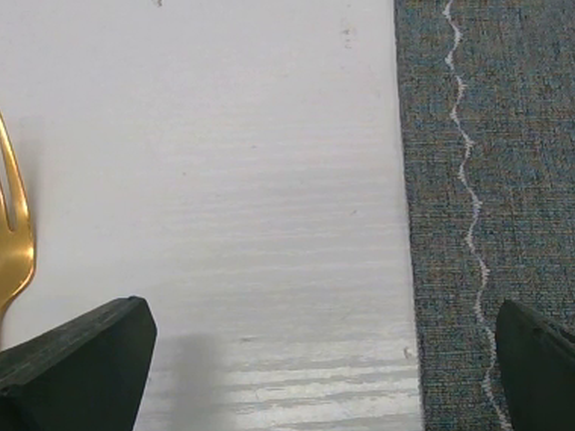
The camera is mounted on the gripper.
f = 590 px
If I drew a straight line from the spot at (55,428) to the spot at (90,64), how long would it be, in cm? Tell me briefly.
16 cm or so.
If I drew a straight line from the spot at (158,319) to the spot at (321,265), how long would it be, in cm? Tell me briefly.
6 cm or so.
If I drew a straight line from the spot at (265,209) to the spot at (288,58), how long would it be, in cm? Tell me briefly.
6 cm or so.
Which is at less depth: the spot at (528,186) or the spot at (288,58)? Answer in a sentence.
It looks like the spot at (528,186) is nearer.
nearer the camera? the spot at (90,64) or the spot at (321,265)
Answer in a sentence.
That's the spot at (321,265).
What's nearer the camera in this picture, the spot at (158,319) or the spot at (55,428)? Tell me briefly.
Closer: the spot at (55,428)
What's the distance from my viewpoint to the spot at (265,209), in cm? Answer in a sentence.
The spot at (265,209) sits about 20 cm away.
